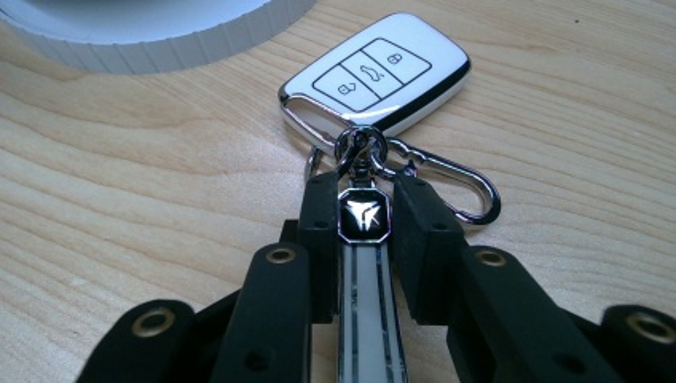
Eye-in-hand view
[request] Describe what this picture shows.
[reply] Black gripper jaws are around the strap of a white and silver car key fob with a metal clip, on a light wood-grain surface with part of a round white object behind it.
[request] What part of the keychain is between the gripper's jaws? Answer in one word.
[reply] Strap
[request] I'd like to know which is nearer the camera: the spot at <437, 321> or the spot at <62, 243>. Answer in a sentence.
[reply] That would be the spot at <437, 321>.
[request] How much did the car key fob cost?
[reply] The photo doesn't show what the key fob cost, so I can't tell.
